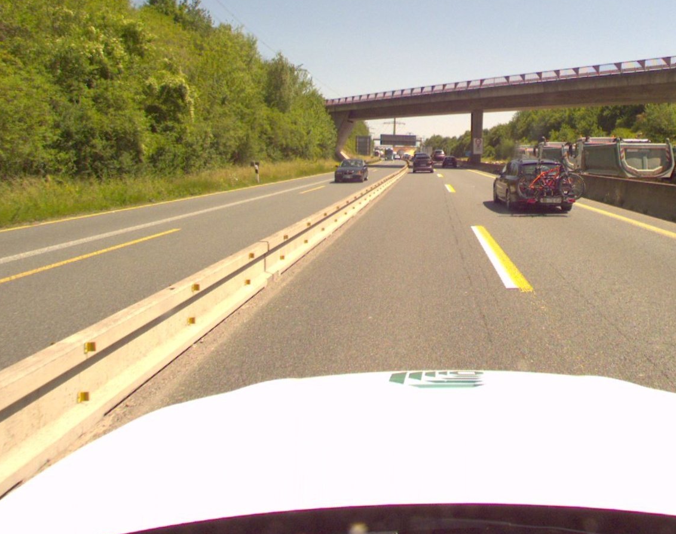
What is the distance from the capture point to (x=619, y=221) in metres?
12.4

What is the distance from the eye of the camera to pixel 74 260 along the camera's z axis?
9690 mm

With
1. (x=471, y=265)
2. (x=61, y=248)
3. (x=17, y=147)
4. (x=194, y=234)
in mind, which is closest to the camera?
(x=471, y=265)

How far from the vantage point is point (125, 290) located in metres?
7.39

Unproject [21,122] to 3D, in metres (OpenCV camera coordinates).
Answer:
(-9.98, -4.69, 19.94)

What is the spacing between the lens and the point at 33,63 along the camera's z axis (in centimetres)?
2292

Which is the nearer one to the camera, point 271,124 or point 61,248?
point 61,248

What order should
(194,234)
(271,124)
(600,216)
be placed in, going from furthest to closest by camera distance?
(271,124)
(600,216)
(194,234)

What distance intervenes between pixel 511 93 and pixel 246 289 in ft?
193

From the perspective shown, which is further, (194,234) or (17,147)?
(17,147)

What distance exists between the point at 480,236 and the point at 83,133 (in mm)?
17870

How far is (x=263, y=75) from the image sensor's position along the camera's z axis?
188 feet

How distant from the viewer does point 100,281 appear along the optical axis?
791 cm

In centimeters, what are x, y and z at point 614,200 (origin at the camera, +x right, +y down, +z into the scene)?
(853, -192, 1671)

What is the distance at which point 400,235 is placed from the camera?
1104 centimetres

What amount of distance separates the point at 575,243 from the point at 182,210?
38.4 ft

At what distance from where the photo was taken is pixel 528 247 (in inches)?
367

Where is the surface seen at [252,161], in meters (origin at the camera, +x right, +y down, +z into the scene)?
(-5.71, -7.31, 41.19)

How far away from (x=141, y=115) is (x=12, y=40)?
5.70 metres

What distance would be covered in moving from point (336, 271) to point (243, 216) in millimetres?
8279

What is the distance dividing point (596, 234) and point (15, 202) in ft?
51.5

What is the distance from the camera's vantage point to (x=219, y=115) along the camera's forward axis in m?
37.1

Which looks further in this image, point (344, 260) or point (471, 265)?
point (344, 260)
